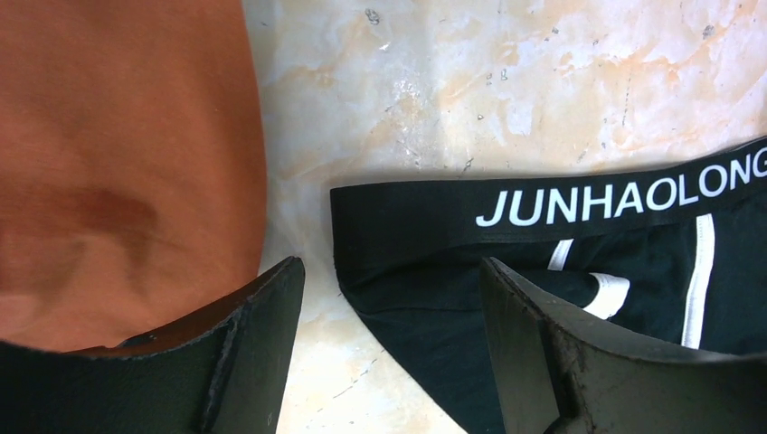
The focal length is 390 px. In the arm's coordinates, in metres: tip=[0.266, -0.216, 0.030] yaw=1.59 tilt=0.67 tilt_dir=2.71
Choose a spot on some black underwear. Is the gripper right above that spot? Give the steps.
Black underwear: pixel (640, 243)
Where the gripper would land: (383, 260)
Gap right in the picture ≈ 0.143 m
Gap up in the picture ≈ -0.009 m, ignoring height (the point only appears above the landing spot because of the viewpoint)
Picture right, in the arm's axes = (cos(yaw), sin(yaw)) = (cos(1.59), sin(1.59)) = (-0.019, 1.000)
Picture up, in the arm's axes = (-sin(yaw), cos(yaw)) = (-1.000, -0.019)
Move = gap right × picture right + gap up × picture up = 0.143 × (-0.019, 1.000) + (-0.009) × (-1.000, -0.019) = (0.006, 0.143) m
Target = tip + move = (0.266, -0.216) + (0.006, 0.143) = (0.272, -0.073) m
Distance to move = √(0.006² + 0.143²) = 0.143 m
Lined up (within 0.02 m)? 0.143 ≥ 0.02, so no
